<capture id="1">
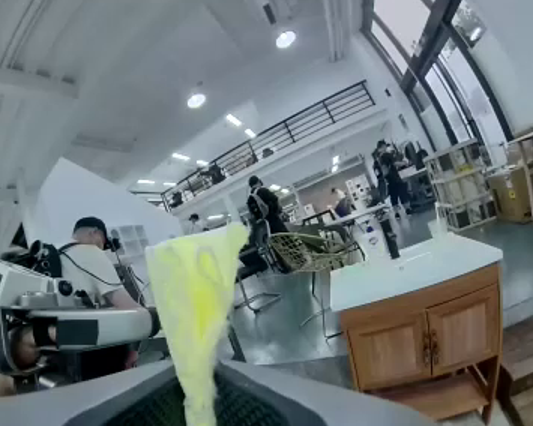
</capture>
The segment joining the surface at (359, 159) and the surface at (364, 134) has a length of 72 centimeters.
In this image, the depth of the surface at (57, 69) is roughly 120 centimeters.
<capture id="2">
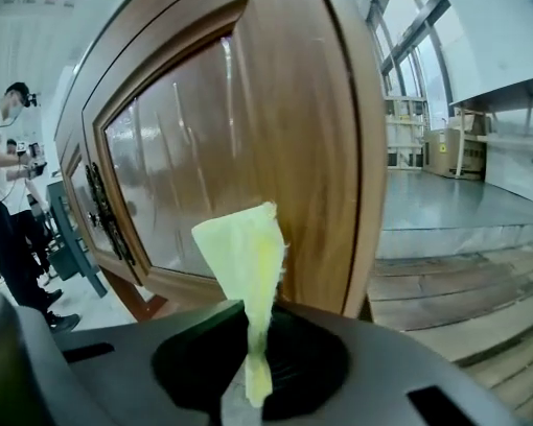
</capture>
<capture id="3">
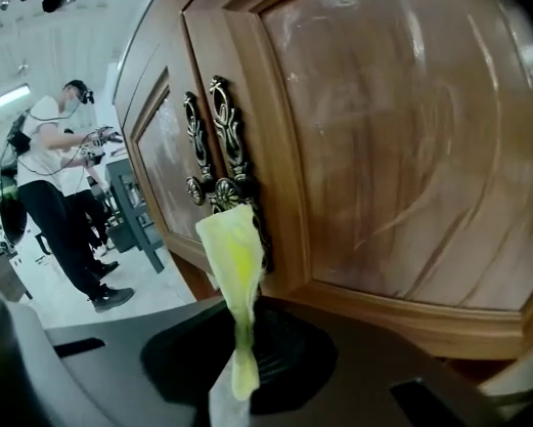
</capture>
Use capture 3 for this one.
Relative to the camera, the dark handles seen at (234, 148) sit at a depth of 9 centimeters.
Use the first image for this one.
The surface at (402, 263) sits 90 centimeters from the camera.
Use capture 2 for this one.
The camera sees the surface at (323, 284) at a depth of 9 centimeters.
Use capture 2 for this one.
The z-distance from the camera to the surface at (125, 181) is 13 centimeters.
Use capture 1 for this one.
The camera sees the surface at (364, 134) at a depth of 640 centimeters.
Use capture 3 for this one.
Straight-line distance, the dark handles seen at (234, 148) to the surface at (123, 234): 196 centimeters.
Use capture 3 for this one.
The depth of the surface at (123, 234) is 128 centimeters.
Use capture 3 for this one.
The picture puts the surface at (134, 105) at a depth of 15 centimeters.
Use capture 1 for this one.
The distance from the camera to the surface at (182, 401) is 7 centimeters.
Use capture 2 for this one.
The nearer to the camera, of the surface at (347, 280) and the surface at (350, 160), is the surface at (350, 160).
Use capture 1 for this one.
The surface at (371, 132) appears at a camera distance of 634 centimeters.
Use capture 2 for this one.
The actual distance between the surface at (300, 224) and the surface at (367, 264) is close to 5 centimeters.
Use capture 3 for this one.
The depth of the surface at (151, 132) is 16 centimeters.
